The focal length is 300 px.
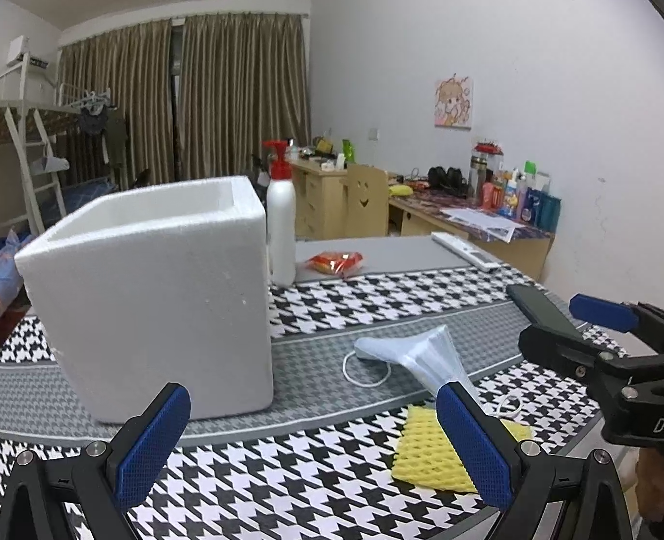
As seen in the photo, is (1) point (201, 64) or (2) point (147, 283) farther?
(1) point (201, 64)

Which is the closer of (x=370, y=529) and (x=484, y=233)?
(x=370, y=529)

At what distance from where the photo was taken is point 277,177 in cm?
37.4

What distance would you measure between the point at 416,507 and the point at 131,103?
4115mm

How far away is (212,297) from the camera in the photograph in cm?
16.5

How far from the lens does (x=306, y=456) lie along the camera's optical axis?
187mm

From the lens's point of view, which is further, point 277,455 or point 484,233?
point 484,233

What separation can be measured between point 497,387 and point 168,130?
3896 mm

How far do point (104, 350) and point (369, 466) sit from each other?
204 mm

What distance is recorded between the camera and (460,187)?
1.332 meters

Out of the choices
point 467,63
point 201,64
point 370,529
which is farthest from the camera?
point 201,64

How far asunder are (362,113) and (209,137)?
6.446 ft

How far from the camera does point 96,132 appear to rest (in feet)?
6.383

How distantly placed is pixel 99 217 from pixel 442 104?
1.758m

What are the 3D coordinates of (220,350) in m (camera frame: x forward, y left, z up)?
(0.182, 0.073, -0.052)

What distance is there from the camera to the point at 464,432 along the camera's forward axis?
0.081m

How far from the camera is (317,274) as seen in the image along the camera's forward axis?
46.0 centimetres

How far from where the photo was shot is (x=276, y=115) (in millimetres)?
3399

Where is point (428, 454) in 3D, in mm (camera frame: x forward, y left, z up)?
(172, -70, -126)

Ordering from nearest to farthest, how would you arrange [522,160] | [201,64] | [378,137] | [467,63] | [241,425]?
[241,425] < [522,160] < [467,63] < [378,137] < [201,64]

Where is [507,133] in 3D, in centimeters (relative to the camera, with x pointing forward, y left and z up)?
(111.2, -81.9, 64.7)

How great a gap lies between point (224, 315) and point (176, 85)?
13.247 feet

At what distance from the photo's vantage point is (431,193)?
1.296m
